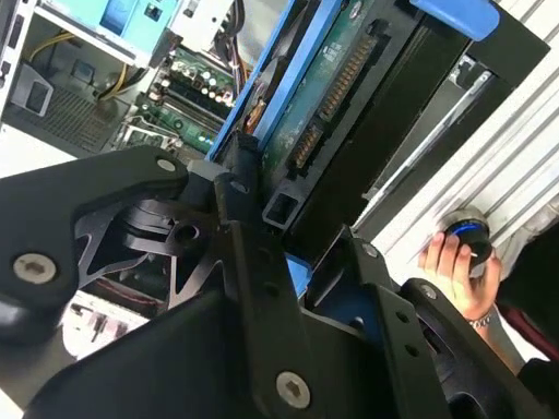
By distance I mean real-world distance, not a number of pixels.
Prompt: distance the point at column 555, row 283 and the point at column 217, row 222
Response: about 96.9 cm

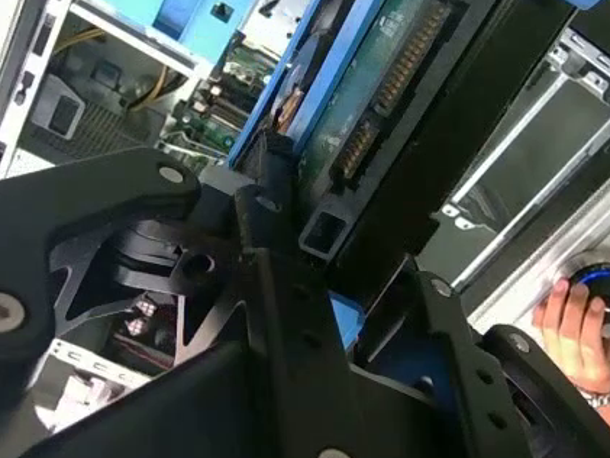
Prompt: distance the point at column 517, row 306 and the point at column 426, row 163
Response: about 59.5 cm

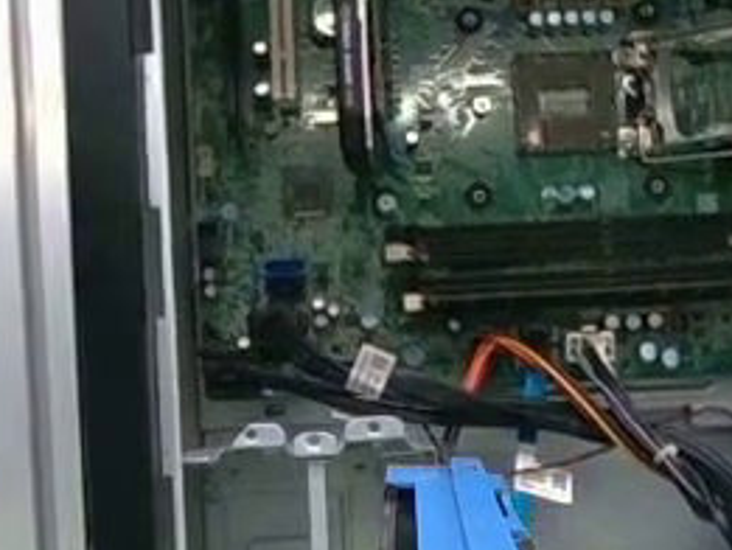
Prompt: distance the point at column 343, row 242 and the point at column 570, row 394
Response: about 12.0 cm

